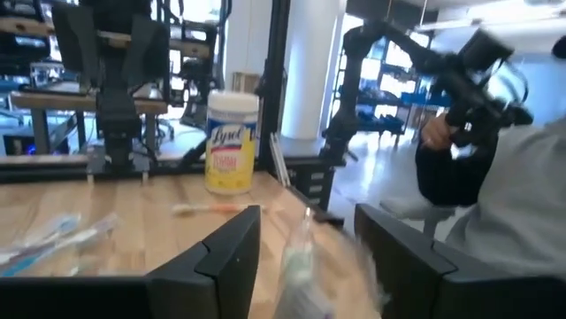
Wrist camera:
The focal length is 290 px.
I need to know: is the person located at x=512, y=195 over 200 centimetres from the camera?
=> No.
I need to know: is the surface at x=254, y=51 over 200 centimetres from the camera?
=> Yes.
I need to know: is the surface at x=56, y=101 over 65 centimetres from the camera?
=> Yes.
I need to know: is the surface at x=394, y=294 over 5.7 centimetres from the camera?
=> Yes.
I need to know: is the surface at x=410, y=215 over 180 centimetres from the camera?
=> No.
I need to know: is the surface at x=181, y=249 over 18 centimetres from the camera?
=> Yes.
